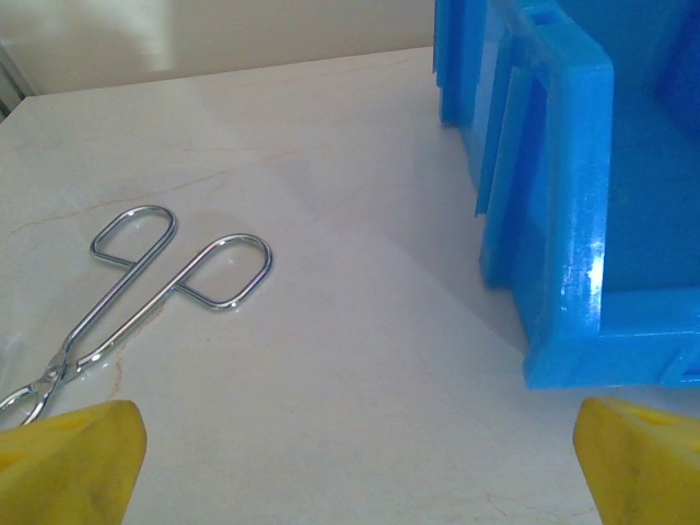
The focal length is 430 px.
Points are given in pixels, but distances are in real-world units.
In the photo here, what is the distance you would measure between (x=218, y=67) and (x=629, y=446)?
0.44 meters

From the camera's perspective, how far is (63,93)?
0.38 metres

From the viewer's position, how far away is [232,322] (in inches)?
7.74

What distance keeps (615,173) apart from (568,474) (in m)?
0.17

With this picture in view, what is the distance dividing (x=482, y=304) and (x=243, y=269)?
0.383 feet

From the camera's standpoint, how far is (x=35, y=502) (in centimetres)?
6.5

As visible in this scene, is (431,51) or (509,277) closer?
(509,277)

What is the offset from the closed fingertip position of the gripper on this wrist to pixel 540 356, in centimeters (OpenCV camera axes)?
(5.4, -0.7, 3.1)

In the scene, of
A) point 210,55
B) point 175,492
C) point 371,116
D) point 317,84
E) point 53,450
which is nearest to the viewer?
point 53,450

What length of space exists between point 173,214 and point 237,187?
41mm

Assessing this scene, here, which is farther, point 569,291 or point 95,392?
point 95,392

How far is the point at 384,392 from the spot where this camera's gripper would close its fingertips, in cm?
7.6

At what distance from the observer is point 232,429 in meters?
0.16

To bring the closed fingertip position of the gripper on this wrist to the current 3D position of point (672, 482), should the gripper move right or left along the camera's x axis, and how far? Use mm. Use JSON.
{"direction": "right", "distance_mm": 49}

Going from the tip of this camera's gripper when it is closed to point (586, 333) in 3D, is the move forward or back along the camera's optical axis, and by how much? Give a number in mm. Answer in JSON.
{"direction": "forward", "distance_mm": 21}

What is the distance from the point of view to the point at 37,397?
7.01 inches

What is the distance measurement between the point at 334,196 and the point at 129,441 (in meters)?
0.18

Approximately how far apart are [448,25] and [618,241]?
14.3cm

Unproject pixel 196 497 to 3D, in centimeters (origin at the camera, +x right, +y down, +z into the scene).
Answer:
(-5.4, 8.2, 14.8)

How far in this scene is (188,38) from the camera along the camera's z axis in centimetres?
39.2

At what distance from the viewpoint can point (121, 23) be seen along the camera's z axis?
379 mm

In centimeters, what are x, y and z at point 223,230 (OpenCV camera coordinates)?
(-7.1, -1.8, 24.0)

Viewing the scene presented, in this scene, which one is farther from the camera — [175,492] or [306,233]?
[306,233]

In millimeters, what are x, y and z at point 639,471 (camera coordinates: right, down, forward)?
(50, 36, 74)

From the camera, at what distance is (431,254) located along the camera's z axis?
0.695 ft

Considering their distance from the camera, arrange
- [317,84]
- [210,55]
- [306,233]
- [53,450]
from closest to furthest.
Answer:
[53,450] < [306,233] < [317,84] < [210,55]

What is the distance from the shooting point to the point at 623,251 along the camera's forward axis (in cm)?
19.7
